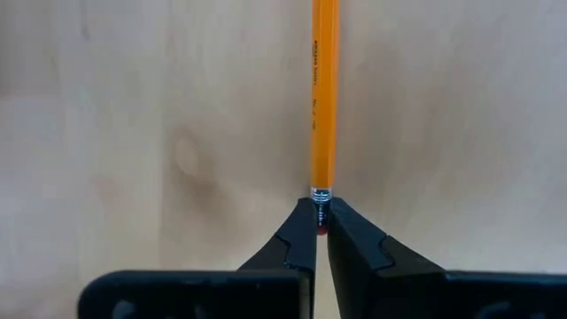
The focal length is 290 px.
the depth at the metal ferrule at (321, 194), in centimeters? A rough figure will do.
Roughly 10 cm from the viewpoint.

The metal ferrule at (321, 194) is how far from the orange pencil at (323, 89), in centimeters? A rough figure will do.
Approximately 4 cm.

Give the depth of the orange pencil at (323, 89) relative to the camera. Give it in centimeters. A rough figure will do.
The depth is 9 cm.

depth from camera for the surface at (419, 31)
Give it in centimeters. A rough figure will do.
I'd estimate 8 cm.

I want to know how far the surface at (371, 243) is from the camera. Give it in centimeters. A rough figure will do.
It's 7 cm away.

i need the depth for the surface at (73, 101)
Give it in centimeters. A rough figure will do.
Approximately 11 cm.

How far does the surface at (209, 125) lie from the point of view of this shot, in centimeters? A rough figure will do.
Its depth is about 11 cm.

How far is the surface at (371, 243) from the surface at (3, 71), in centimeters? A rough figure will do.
About 15 cm apart.

